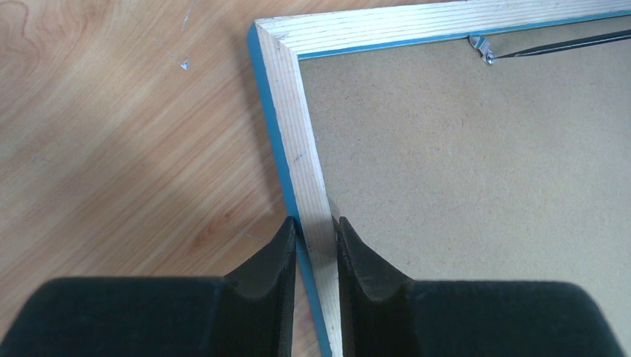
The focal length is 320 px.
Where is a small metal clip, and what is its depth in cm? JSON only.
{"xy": [478, 41], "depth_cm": 17.0}
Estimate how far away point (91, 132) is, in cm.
12.2
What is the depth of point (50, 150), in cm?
11.8
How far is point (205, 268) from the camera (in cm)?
14.1
